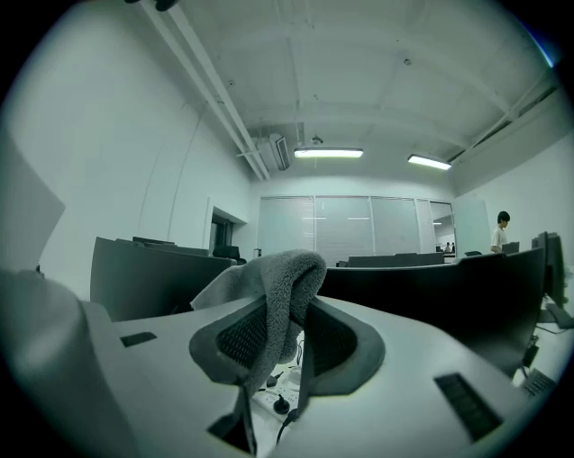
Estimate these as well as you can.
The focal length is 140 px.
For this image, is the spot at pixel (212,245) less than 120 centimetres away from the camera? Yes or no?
no
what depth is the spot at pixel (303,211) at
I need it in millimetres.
I'd say 2754 millimetres.
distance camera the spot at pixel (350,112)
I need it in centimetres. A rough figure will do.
I'd estimate 182 centimetres.
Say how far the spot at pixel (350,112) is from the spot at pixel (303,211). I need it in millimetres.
Around 2071 millimetres, point to point.
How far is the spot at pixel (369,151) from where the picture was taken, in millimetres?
It's 2719 millimetres away.
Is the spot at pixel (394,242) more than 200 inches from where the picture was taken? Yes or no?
no
